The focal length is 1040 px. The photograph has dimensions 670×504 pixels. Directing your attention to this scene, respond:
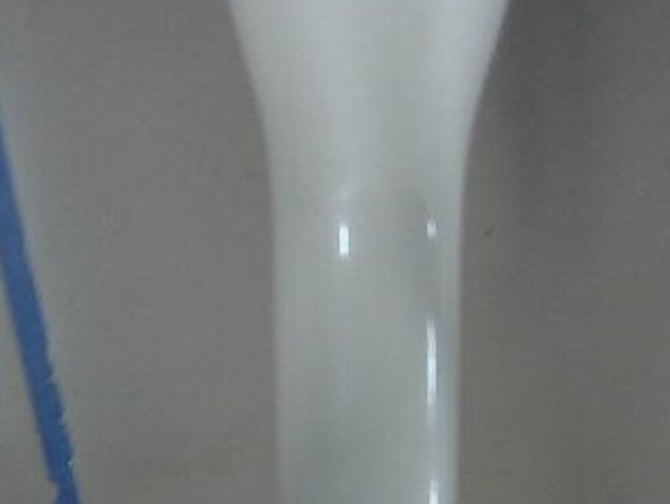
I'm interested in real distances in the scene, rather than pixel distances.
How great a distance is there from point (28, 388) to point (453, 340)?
0.790 feet

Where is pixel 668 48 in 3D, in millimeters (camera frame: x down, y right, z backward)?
(-62, 103, -335)

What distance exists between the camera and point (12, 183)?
0.31 m

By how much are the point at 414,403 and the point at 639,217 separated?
25.0cm

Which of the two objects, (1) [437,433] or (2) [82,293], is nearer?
(1) [437,433]

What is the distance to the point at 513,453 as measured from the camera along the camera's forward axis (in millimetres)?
376

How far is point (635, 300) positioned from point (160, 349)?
0.532 feet

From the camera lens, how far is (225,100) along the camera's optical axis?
0.32 m

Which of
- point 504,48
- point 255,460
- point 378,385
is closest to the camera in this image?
point 378,385

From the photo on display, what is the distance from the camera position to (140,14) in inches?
11.95

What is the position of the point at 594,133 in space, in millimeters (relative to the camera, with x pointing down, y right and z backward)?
(-37, 82, -340)

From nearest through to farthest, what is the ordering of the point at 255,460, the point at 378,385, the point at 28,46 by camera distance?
the point at 378,385 → the point at 28,46 → the point at 255,460

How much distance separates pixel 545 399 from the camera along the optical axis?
37.0 centimetres

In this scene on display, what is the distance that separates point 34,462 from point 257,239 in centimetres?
10.8

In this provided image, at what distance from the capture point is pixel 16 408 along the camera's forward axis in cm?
33.7

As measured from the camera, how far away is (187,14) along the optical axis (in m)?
0.31

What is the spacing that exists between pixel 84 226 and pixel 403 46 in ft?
0.73

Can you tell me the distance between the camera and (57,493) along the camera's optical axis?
0.35 m

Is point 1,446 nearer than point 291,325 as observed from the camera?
No

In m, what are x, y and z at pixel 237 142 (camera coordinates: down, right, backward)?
(-0.033, -0.030, -0.321)

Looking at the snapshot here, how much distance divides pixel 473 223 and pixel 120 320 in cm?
11.8

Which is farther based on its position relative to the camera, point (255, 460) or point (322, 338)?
point (255, 460)

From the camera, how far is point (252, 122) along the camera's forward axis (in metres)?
0.32
